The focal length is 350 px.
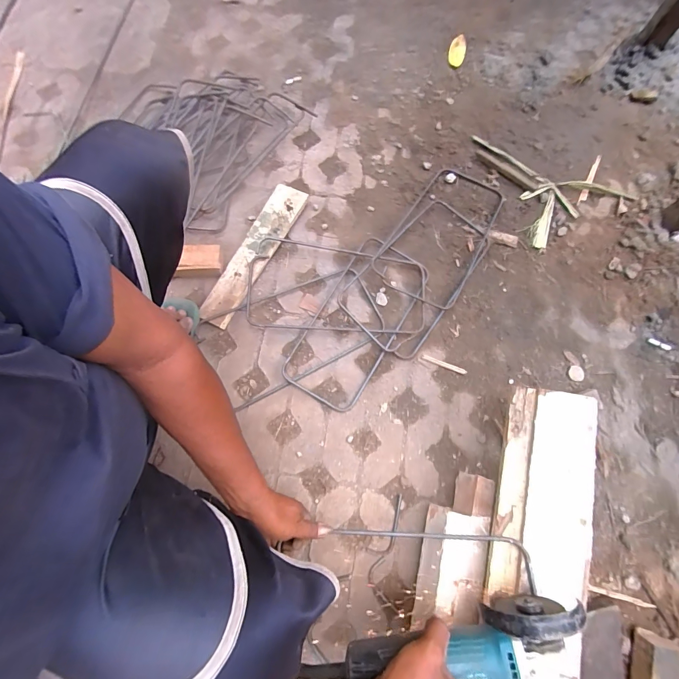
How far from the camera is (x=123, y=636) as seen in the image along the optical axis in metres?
0.278

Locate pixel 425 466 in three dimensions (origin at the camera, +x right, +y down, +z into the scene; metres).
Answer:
(0.156, 0.230, 0.640)

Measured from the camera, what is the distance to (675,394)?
658 millimetres

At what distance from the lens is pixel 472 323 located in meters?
0.715

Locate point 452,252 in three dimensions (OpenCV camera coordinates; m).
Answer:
(0.243, -0.187, 0.761)

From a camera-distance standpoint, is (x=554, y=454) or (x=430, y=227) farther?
(x=430, y=227)

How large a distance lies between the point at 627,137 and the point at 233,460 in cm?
109.5

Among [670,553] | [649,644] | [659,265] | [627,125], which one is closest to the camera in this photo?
[649,644]

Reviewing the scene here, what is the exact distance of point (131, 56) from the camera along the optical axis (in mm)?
950

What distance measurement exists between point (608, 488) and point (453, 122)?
0.850m

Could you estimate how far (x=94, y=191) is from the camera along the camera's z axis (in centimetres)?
36.1

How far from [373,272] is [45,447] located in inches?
23.82

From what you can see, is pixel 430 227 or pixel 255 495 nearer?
pixel 255 495

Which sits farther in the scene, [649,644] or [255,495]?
[649,644]

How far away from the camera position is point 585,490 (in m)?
0.477

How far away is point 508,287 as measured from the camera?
738mm

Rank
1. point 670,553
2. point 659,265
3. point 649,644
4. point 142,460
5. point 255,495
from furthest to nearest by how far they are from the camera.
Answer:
point 659,265 > point 670,553 > point 649,644 > point 255,495 > point 142,460

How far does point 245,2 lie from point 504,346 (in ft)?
3.926

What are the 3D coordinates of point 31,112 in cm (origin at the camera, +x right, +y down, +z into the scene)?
(-77.4, -57.1, 88.8)

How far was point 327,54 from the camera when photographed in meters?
0.964

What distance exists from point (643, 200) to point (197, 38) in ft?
3.909

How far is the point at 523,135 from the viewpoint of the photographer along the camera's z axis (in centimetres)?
84.5

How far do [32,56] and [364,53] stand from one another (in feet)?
2.852
